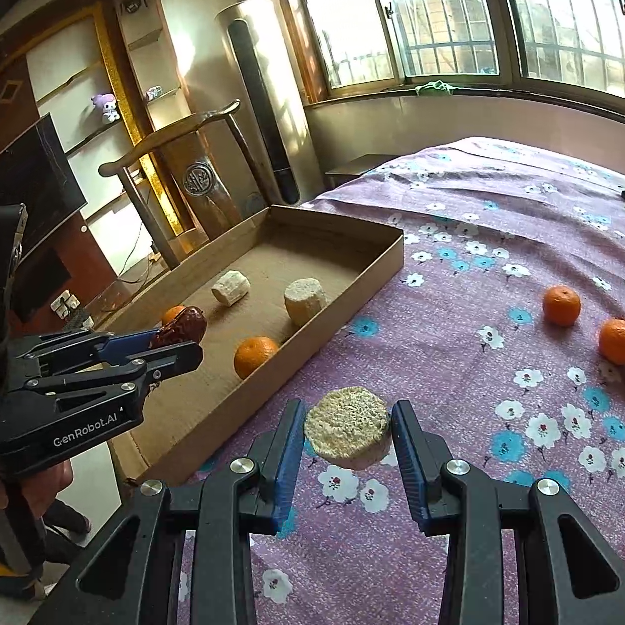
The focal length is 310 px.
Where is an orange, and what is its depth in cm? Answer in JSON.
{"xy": [254, 351], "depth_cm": 20.6}
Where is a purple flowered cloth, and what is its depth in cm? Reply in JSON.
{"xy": [499, 222], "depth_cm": 33.4}
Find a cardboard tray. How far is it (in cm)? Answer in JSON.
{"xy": [195, 410], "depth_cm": 21.4}
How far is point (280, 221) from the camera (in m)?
0.385
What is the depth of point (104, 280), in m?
1.579
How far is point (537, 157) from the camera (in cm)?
49.1
